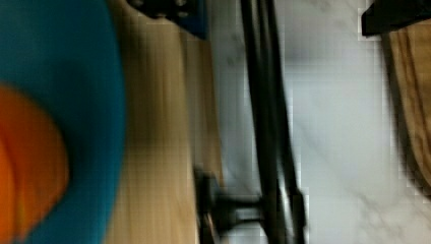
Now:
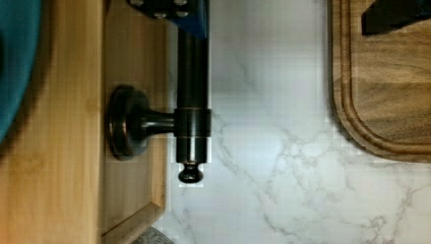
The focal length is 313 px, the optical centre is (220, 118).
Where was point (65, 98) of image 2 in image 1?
[150, 204]
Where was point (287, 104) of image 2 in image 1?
[358, 165]
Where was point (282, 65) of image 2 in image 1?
[346, 123]
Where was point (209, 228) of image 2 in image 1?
out of view
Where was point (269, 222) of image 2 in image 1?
out of view
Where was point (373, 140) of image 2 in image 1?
out of view
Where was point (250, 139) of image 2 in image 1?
[321, 209]
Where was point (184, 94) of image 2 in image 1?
[270, 177]
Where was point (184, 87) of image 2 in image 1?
[269, 170]
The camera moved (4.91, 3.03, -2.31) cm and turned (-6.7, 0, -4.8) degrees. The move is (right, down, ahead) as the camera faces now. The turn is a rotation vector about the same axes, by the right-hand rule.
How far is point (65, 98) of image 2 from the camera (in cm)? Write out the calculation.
In image 1: (150, 204)
Lens distortion: small
Corrected for the turn = (150, 204) rotated by (6.7, 0, 4.8) degrees = (146, 160)
Disparity in x = 146 - 65 = 81 px
Pixels from centre = 146 - 220 = -74 px
Depth = (focal length × move right - pixels from centre × move ahead) / disparity = (313 × 4.91 - (-74) × (-2.31)) / 81 = (1536.83 - 170.94) / 81 = 1365.89 / 81 = 16.9 cm
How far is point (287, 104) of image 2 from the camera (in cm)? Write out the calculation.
In image 1: (358, 165)
Lens distortion: small
Corrected for the turn = (358, 165) rotated by (6.7, 0, 4.8) degrees = (353, 139)
Disparity in x = 353 - 287 = 66 px
Pixels from centre = 353 - 220 = 133 px
Depth = (focal length × move right - pixels from centre × move ahead) / disparity = (313 × 4.91 - 133 × (-2.31)) / 66 = (1536.83 - (-307.23)) / 66 = 1844.06 / 66 = 27.9 cm
